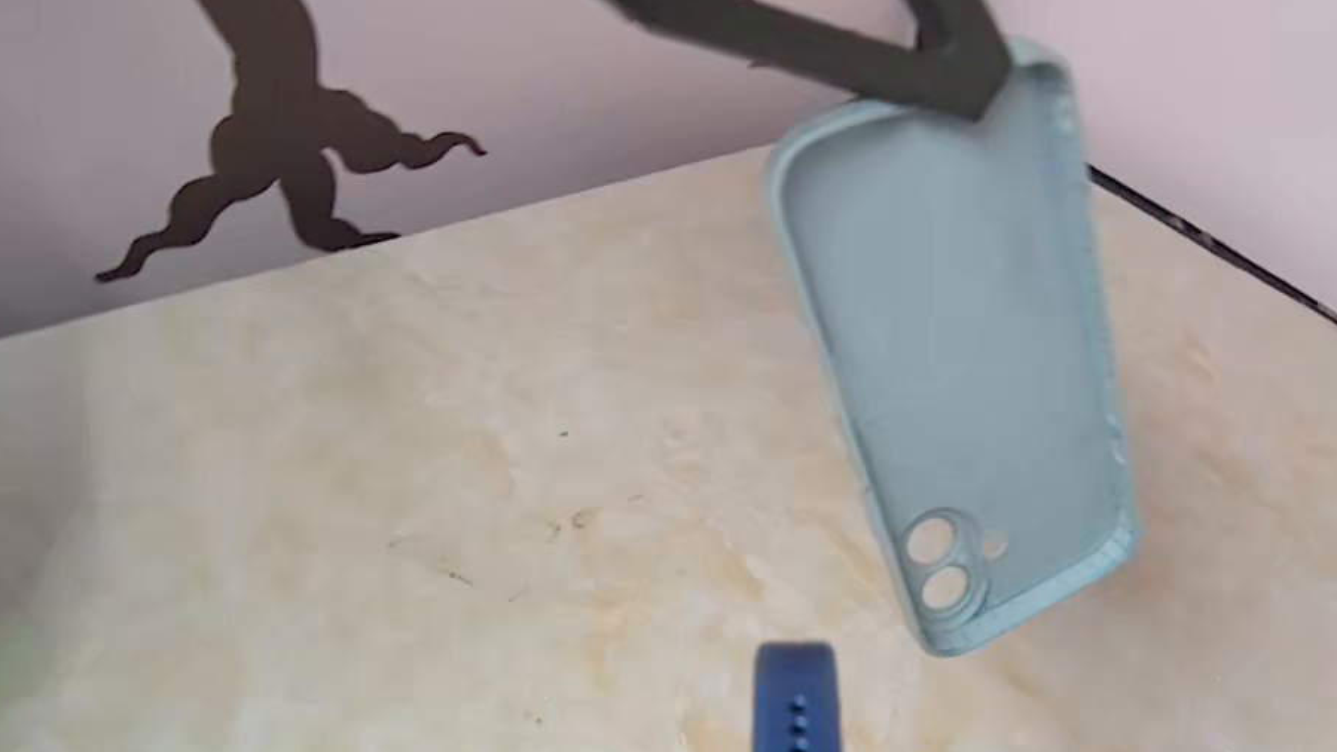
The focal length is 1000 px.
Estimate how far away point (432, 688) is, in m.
0.40
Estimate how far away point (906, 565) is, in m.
0.28
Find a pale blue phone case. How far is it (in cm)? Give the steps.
Position in the image: (925, 213)
Endpoints: (832, 396), (1106, 311)
Span in the image = √((1106 − 832)² + (396 − 311)²) = 287 px
Physical span ≈ 7.4 cm
Distance from the camera = focal length × physical span / span in the image = 1000 × 7.4 / 287 = 25.8 cm
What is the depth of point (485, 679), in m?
0.40
